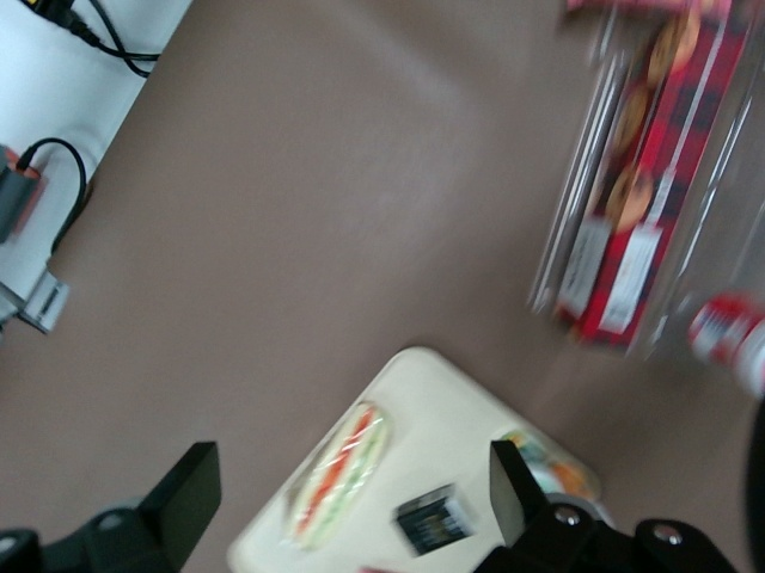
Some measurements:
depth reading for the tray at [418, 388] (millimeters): 496
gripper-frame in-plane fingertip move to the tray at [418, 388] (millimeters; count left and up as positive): [-41, -99]
